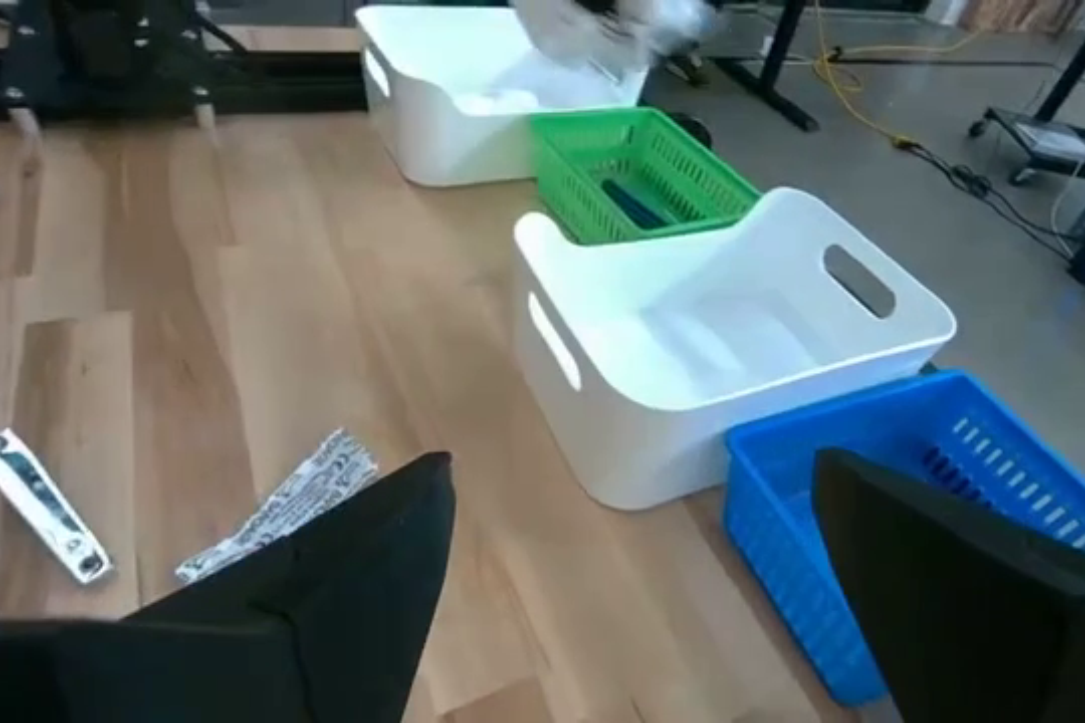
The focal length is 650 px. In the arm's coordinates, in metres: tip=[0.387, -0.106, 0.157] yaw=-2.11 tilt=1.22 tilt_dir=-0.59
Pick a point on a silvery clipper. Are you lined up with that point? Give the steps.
Silvery clipper: at (29, 501)
Where the gripper would land if lowered vertically: below the picture
Error right in the picture ≈ -0.203 m
Error up in the picture ≈ 0.079 m
Picture right, in the arm's axes = (cos(yaw), sin(yaw)) = (cos(-2.11), sin(-2.11)) = (-0.513, -0.858)
Picture up, in the arm's axes = (-sin(yaw), cos(yaw)) = (0.858, -0.513)
Move = error right × picture right + error up × picture up = -0.203 × (-0.513, -0.858) + 0.079 × (0.858, -0.513) = (0.172, 0.134) m
Goal = tip + move = (0.387, -0.106) + (0.172, 0.134) = (0.559, 0.028) m
Distance to move = √(0.172² + 0.134²) = 0.218 m
Lined up (within 0.02 m)? 0.218 ≥ 0.02, so no
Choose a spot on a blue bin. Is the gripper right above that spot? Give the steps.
Blue bin: at (887, 432)
Where the gripper would land if lowered vertically: below the picture
Error right in the picture ≈ 0.162 m
Error up in the picture ≈ 0.152 m
Picture right, in the arm's axes = (cos(yaw), sin(yaw)) = (cos(-2.11), sin(-2.11)) = (-0.513, -0.858)
Picture up, in the arm's axes = (-sin(yaw), cos(yaw)) = (0.858, -0.513)
Move = error right × picture right + error up × picture up = 0.162 × (-0.513, -0.858) + 0.152 × (0.858, -0.513) = (0.047, -0.217) m
Goal = tip + move = (0.387, -0.106) + (0.047, -0.217) = (0.434, -0.323) m
Distance to move = √(0.047² + (-0.217)²) = 0.222 m
Lined up (within 0.02 m)? 0.222 ≥ 0.02, so no
